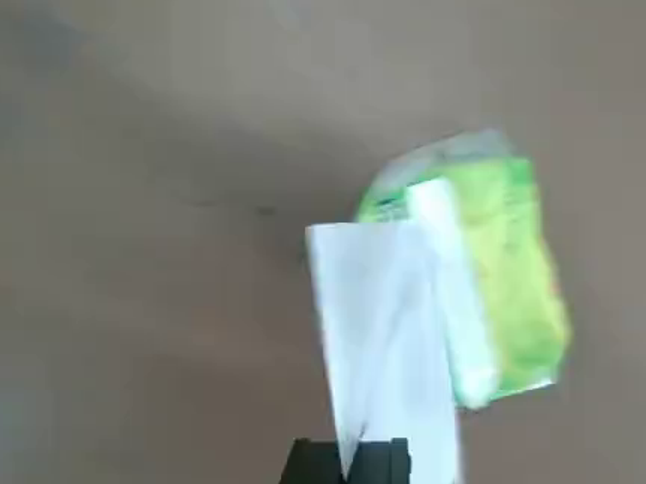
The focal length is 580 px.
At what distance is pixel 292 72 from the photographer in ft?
1.089

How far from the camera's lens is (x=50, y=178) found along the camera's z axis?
1.145ft

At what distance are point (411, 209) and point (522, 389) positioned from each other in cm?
12.2

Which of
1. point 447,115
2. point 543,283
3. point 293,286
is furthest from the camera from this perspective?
point 293,286

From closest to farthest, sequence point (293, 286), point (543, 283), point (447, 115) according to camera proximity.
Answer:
point (543, 283)
point (447, 115)
point (293, 286)

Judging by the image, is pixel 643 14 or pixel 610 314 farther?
pixel 610 314

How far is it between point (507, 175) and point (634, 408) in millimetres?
200

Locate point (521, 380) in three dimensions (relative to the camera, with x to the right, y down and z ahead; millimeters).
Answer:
(112, 78, 313)

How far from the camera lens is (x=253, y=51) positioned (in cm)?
33.1

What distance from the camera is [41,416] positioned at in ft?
1.242

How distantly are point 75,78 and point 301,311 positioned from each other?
0.179 m

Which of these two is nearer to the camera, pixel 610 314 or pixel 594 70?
pixel 594 70

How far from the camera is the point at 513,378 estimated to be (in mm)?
312

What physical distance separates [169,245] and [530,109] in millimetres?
225

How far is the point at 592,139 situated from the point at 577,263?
0.075 m

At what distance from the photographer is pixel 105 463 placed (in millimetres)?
383

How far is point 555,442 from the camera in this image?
36.9 centimetres

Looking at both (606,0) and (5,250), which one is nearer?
(606,0)

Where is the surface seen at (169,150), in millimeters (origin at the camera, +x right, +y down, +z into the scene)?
(-85, -51, 343)

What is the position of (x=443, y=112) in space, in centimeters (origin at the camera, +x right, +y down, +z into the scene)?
(6.9, -7.4, 33.2)

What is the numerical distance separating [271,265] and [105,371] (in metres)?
0.125

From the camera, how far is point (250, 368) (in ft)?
1.203

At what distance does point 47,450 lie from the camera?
383 millimetres
